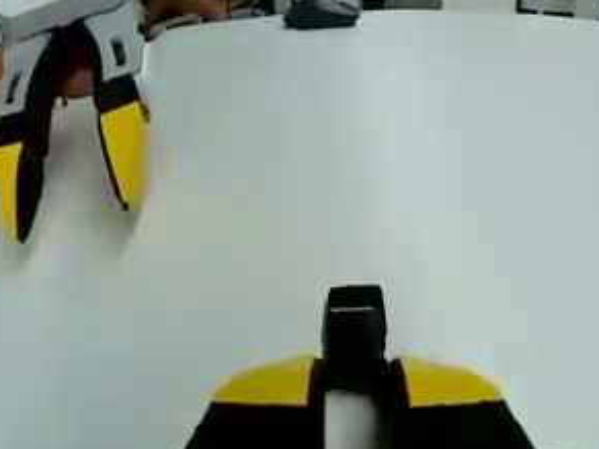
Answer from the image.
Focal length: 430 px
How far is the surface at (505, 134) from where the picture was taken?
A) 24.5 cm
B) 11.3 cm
A
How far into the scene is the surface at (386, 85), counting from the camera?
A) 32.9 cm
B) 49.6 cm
A
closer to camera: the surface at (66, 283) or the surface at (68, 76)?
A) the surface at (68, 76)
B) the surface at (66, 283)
B
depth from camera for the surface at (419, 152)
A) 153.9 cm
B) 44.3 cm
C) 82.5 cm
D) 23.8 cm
D
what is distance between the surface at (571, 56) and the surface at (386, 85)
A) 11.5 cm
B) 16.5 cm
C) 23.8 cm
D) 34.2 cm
C
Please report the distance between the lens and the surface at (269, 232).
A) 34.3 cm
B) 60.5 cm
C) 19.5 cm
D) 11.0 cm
C
